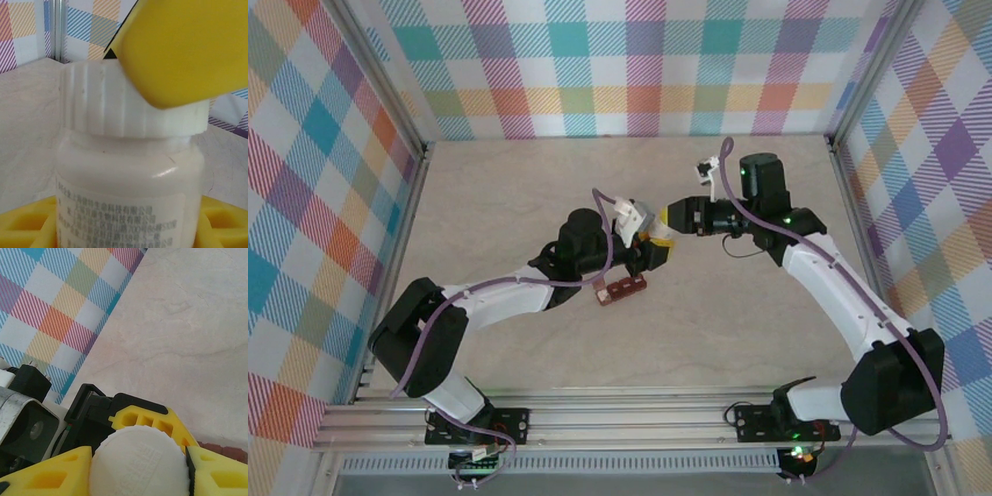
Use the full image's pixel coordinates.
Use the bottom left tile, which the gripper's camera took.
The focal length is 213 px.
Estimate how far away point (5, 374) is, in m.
0.11
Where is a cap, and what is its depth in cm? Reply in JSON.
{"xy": [140, 464], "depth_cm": 8.2}
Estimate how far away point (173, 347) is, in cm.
46.9
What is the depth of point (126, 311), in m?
0.66
